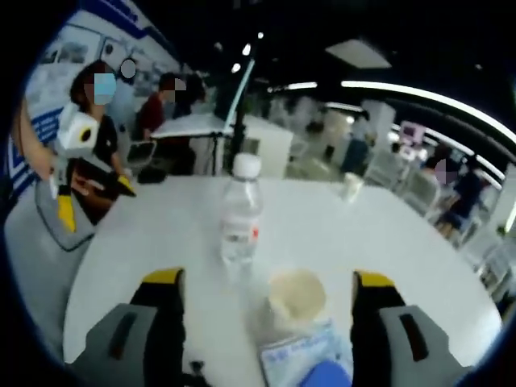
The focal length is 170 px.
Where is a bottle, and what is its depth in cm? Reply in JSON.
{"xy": [243, 203], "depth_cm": 20.5}
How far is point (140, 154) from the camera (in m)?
1.276
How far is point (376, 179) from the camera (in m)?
2.316
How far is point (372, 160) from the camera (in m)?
2.302
